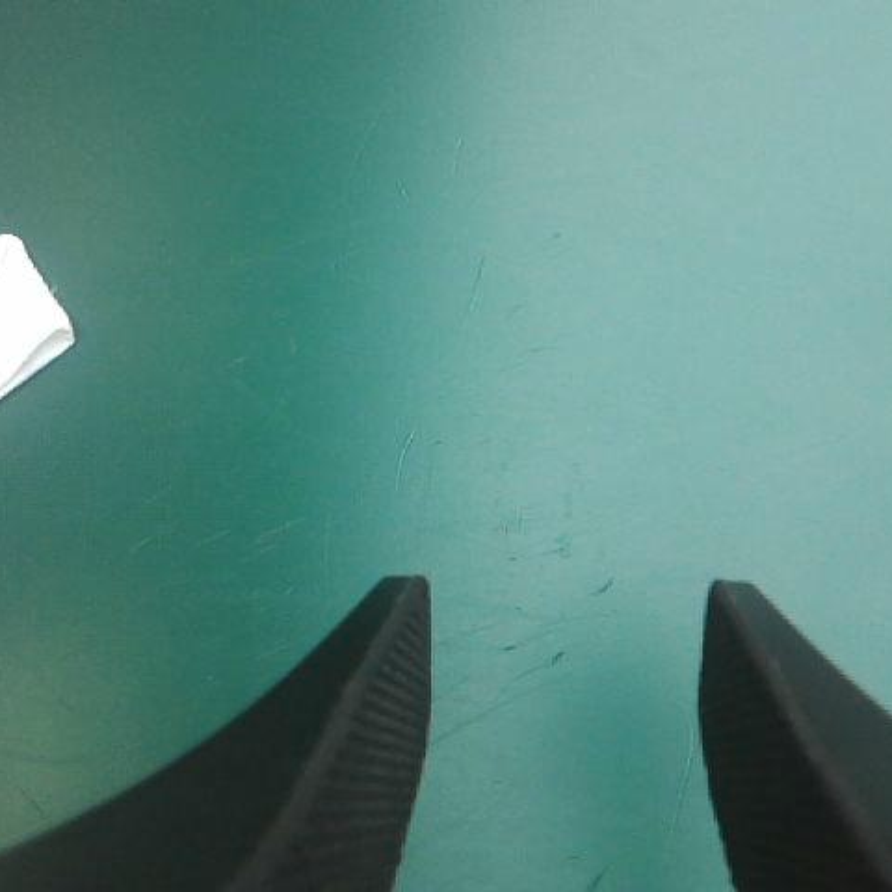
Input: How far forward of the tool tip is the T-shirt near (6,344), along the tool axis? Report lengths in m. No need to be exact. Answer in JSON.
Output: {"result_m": 0.28}
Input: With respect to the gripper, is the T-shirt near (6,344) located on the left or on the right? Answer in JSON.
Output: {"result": "left"}
